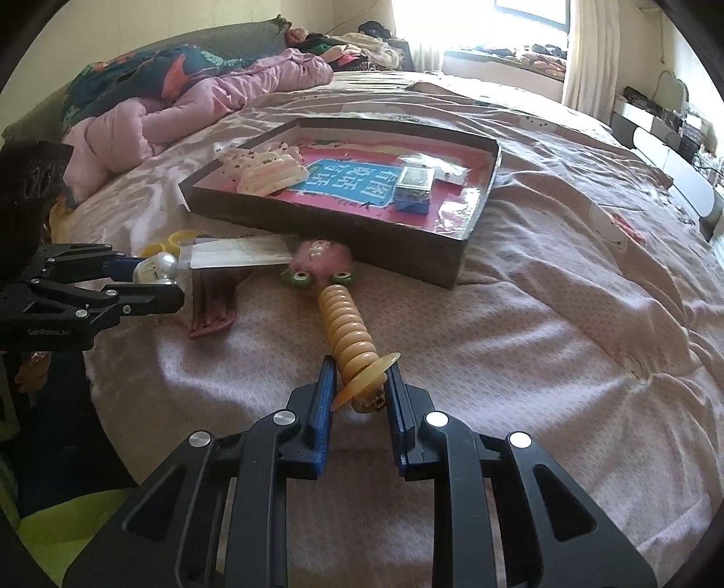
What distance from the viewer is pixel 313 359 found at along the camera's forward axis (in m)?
0.142

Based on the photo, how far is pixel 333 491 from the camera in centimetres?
9.5

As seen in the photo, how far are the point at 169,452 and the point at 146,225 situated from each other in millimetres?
268

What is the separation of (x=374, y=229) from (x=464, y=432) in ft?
0.417

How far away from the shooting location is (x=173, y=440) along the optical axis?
11.1 cm

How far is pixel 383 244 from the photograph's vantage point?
0.171 meters

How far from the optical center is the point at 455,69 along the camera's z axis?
6.202 feet

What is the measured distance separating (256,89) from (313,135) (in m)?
0.773

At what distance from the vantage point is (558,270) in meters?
0.154

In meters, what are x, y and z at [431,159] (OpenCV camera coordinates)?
(0.076, -0.145, 0.262)

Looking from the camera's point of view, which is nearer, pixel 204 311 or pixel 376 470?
pixel 376 470

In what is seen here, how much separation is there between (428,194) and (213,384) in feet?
0.660

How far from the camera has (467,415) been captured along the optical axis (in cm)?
11.3

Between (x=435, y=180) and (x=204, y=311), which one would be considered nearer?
(x=204, y=311)

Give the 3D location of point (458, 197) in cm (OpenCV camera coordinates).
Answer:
(9.4, -9.5, 24.1)

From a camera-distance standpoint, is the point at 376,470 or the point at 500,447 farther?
the point at 376,470

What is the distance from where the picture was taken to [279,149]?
28.2 centimetres
